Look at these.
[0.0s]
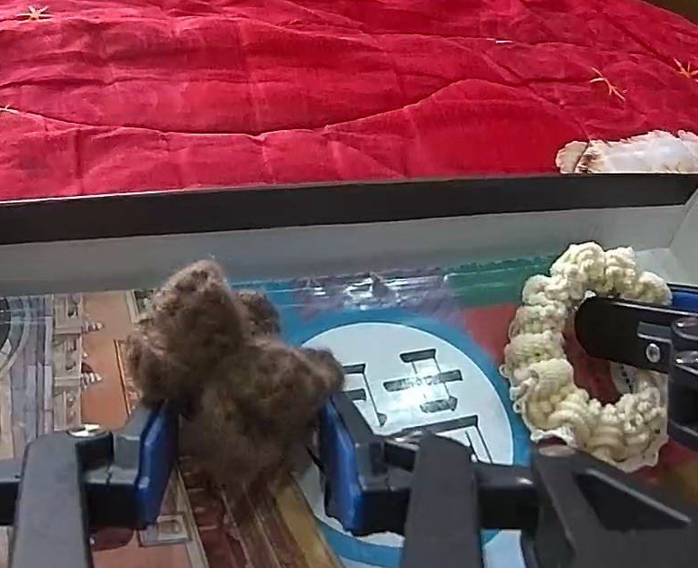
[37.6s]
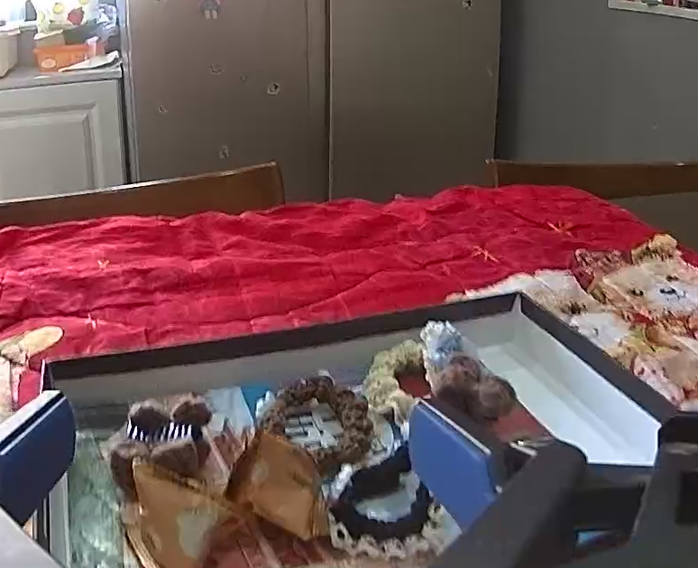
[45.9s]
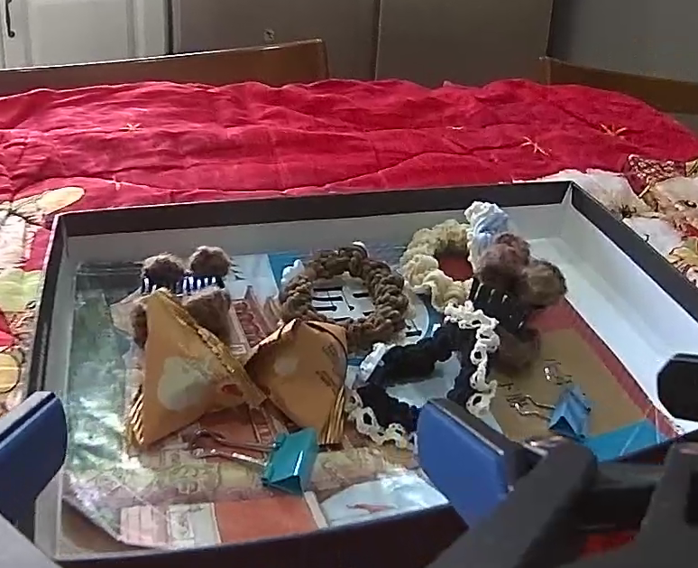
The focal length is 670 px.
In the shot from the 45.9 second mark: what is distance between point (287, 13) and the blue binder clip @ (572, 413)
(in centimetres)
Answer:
127.0 centimetres
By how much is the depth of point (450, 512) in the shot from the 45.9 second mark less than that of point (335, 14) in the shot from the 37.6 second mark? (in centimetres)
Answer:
121.9 centimetres
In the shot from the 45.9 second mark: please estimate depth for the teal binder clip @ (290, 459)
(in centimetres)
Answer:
24.7 centimetres
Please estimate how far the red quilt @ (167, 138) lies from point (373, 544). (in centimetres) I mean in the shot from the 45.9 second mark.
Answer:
38.9 centimetres
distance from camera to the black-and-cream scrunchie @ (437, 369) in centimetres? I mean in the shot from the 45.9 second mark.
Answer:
30.7 centimetres
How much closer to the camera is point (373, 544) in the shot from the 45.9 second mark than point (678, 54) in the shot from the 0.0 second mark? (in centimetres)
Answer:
27.1 centimetres
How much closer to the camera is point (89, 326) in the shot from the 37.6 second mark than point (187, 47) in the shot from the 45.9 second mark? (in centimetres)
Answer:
87.4 centimetres
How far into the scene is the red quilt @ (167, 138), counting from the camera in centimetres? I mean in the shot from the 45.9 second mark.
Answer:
49.9 centimetres
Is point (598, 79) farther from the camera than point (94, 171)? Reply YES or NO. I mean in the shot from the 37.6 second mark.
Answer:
NO
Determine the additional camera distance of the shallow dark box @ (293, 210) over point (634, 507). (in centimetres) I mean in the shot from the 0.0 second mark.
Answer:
11.6 centimetres
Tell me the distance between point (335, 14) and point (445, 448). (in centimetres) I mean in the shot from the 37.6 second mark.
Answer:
143.3 centimetres
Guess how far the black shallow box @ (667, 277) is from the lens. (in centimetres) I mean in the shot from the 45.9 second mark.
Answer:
34.2 centimetres
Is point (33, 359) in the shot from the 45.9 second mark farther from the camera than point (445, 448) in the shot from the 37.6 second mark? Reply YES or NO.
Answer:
YES
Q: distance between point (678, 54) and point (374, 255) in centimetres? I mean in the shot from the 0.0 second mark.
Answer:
39.5 centimetres
